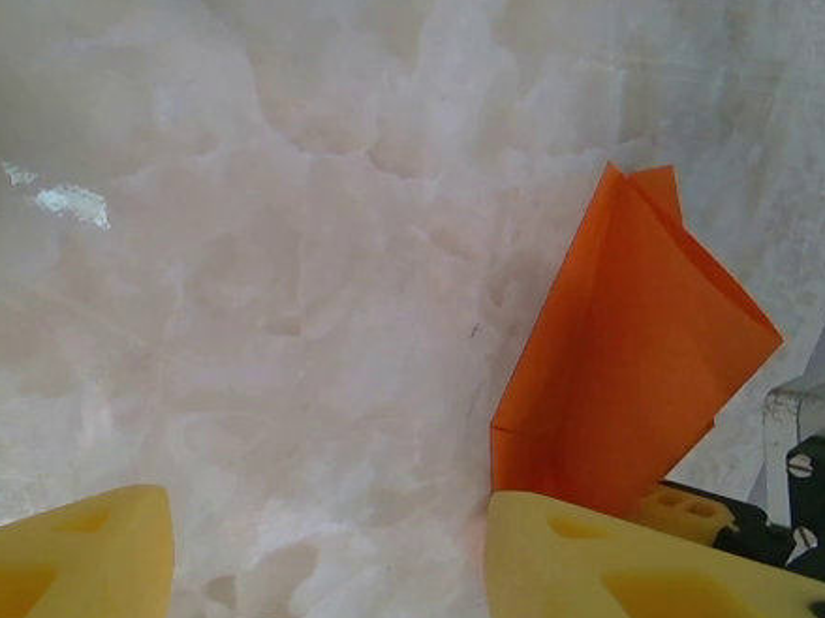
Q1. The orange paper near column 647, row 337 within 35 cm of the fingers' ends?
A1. yes

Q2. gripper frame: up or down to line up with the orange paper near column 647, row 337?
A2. down

